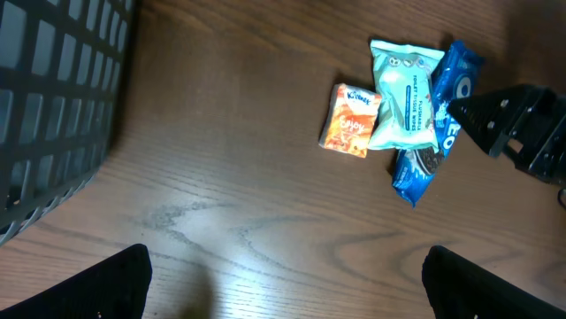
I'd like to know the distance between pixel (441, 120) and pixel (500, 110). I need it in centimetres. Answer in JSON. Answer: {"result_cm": 7.7}
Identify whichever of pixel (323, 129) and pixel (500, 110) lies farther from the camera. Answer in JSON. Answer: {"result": "pixel (323, 129)"}
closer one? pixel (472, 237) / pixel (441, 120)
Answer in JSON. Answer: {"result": "pixel (441, 120)"}
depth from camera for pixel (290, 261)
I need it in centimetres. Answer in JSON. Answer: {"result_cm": 35.5}
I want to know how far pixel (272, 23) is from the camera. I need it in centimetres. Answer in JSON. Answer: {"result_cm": 31.6}
